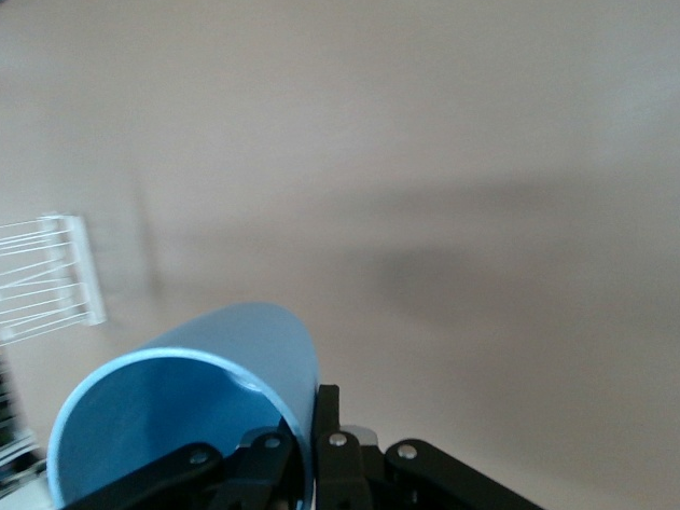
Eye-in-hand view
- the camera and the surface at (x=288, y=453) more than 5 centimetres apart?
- yes
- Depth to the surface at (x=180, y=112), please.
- Depth: 54.1 centimetres.
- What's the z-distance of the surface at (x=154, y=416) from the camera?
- Roughly 18.3 centimetres.
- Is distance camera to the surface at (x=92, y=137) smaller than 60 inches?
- yes
